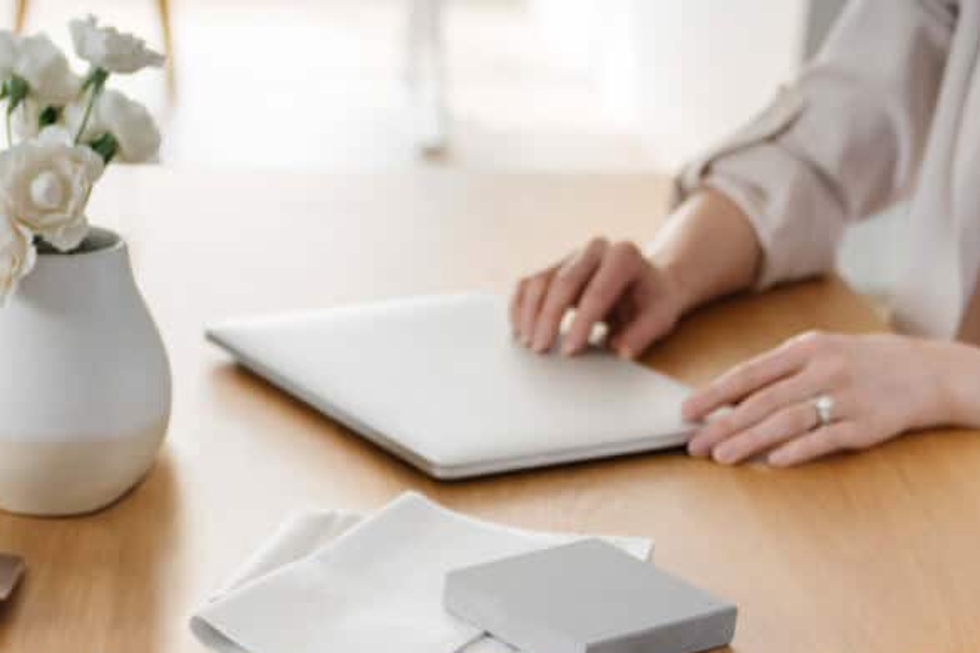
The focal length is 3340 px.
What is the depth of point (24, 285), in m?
1.521
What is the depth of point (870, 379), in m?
1.686
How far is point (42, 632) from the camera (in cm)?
146.1
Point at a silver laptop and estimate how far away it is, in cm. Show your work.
Position in the image: (459, 384)
Opposite edges: (208, 332), (686, 427)
Apparent size = √((686 − 208)² + (427 − 332)²) = 487 px
Real size ≈ 25.1 cm
Distance from the camera = focal length × real size / apparent size = 3340 × 25.1 / 487 = 172.1 cm
